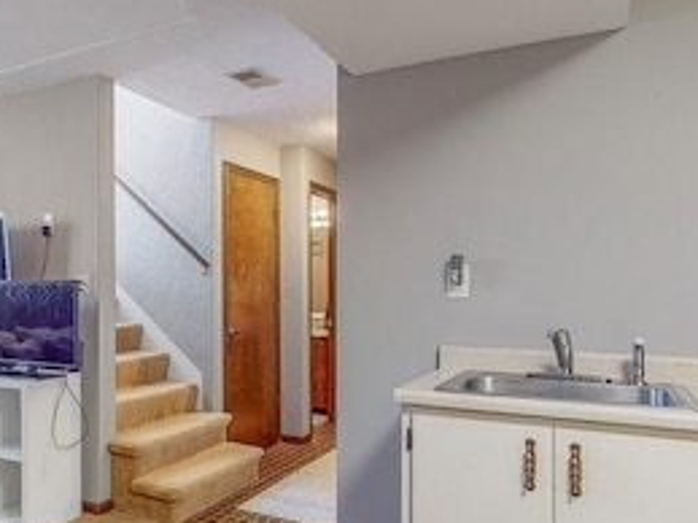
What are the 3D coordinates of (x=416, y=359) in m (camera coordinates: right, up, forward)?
(0.22, -0.38, 2.58)

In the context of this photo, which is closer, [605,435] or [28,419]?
[605,435]

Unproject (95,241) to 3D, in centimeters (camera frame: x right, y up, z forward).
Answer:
(-137, 11, 322)

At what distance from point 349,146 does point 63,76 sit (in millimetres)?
1688

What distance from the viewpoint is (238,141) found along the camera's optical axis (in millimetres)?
4666

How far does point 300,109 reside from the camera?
4.23 m

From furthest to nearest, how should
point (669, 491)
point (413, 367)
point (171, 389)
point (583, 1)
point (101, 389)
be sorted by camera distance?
point (171, 389)
point (101, 389)
point (413, 367)
point (583, 1)
point (669, 491)

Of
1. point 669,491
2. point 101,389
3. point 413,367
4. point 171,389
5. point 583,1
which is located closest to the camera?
point 669,491

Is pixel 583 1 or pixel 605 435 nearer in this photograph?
pixel 605 435

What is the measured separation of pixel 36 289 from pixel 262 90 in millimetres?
1714

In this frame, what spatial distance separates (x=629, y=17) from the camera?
2.36m

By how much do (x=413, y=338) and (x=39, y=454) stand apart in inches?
74.9

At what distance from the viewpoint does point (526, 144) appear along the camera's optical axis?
249 cm

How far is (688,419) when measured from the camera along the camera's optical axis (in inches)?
69.4

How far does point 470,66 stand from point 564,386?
118cm

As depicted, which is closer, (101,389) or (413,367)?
(413,367)

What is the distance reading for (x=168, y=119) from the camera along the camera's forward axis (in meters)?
4.49

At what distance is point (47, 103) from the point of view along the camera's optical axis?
3384 mm

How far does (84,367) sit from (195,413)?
1.09 meters

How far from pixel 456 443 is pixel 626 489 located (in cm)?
41

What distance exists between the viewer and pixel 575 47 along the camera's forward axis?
244cm

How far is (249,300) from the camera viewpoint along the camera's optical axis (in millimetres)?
4677

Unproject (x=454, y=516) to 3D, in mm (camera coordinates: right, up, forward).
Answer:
(268, -730, 1926)
